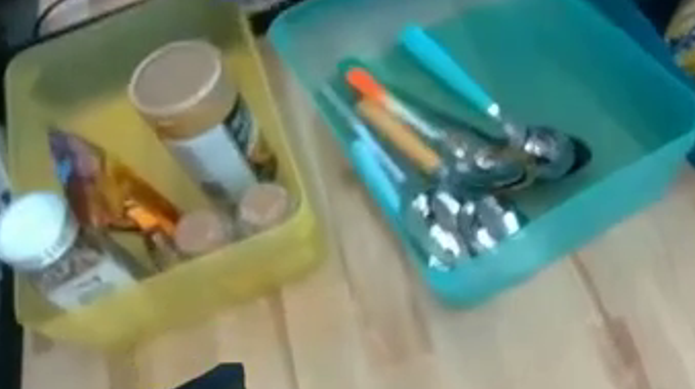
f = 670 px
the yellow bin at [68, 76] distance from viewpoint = 531 millimeters.
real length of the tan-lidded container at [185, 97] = 95 millimeters.
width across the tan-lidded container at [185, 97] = 53 millimeters.
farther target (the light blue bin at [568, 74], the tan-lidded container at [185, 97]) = The light blue bin.
